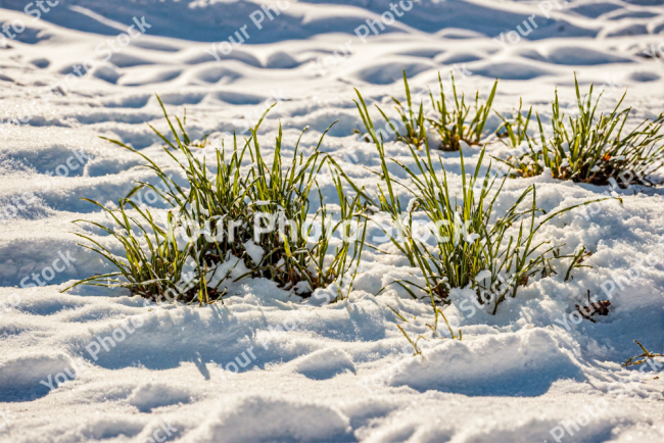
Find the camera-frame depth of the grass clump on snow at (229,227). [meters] 0.751 meters
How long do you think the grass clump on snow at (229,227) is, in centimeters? 34.0 centimeters
